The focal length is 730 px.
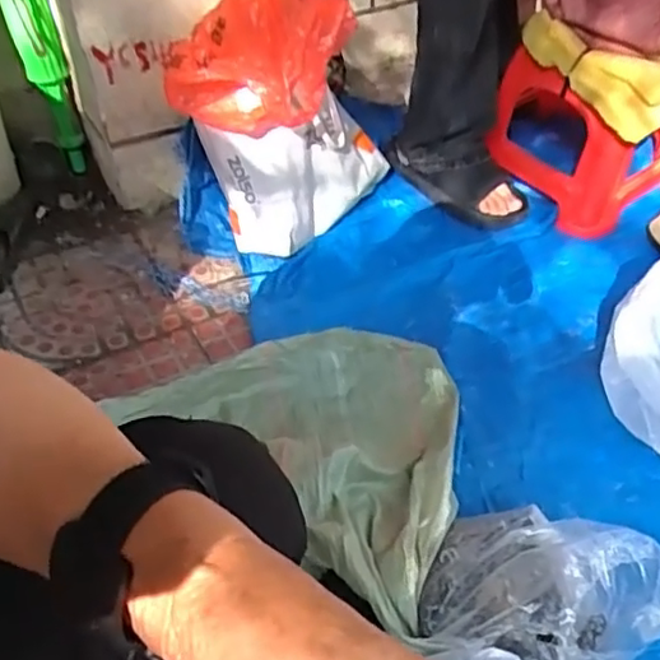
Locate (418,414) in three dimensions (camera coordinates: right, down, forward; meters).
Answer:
(0.116, 0.112, 0.934)

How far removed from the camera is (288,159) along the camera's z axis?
3.520ft

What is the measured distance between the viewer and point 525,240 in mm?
1227

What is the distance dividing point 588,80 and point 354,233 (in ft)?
1.375

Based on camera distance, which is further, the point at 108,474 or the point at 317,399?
the point at 317,399

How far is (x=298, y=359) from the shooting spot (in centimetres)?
97.6

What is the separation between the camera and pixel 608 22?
1.065 m

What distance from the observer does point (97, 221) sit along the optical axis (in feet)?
3.997

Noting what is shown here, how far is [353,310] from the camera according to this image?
1102 millimetres

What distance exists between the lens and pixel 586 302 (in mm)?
1133

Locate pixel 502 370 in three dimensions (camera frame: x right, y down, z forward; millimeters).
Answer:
(253, 61, 1049)

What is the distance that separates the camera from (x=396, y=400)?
95.0cm

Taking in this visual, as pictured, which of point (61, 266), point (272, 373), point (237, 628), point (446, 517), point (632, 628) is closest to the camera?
point (237, 628)

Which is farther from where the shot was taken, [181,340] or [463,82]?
[463,82]

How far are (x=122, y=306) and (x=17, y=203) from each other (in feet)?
0.926

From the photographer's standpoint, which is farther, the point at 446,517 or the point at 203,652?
the point at 446,517

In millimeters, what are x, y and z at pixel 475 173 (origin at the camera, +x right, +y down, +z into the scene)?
(254, -264, 1272)

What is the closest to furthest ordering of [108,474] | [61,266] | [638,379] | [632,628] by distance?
[108,474] → [632,628] → [638,379] → [61,266]

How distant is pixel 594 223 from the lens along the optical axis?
4.066ft

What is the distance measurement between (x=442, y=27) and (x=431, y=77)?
0.077 meters

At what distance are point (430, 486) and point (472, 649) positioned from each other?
212 millimetres

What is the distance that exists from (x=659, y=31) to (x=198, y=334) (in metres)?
0.774

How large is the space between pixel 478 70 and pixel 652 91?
0.938 ft
